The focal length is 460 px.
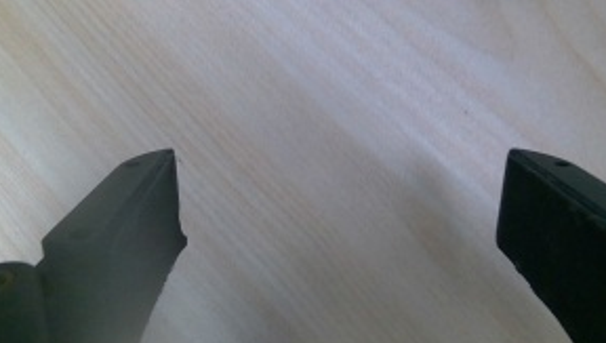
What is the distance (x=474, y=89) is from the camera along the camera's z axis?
13.6 centimetres

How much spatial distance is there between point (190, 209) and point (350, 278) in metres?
0.054

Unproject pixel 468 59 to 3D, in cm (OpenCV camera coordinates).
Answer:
(5.0, -3.3, 13.6)

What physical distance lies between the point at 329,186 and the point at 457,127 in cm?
4.2

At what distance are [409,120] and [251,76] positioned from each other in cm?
5.0

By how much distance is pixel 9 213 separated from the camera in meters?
0.148

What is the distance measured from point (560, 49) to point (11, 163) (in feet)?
0.573

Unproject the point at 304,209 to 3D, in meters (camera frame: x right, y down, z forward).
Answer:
(0.000, 0.011, 0.141)

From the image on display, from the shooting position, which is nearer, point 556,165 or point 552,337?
point 556,165

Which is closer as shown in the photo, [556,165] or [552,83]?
[556,165]

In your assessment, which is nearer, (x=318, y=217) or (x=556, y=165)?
(x=556, y=165)

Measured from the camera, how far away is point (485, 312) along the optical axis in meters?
0.139

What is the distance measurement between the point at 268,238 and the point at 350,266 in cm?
2.6

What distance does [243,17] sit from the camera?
140mm

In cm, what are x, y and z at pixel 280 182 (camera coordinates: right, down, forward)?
(-0.7, 0.3, 14.1)

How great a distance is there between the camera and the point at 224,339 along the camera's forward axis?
0.145m

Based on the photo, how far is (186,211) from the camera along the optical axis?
0.143 metres

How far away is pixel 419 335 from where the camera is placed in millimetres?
140

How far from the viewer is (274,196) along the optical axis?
0.141m

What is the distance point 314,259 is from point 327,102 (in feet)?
0.158

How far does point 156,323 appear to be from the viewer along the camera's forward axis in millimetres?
146
